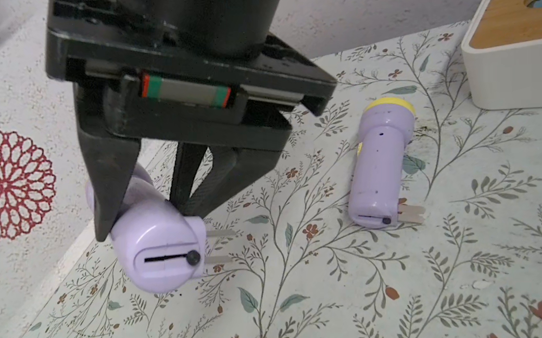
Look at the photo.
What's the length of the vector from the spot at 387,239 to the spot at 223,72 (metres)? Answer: 0.255
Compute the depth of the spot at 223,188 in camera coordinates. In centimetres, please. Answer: 15.8
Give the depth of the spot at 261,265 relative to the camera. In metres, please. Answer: 0.365
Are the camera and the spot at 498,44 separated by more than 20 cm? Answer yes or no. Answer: yes
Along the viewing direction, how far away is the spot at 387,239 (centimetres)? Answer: 33.0
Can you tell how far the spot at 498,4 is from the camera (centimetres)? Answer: 39.8
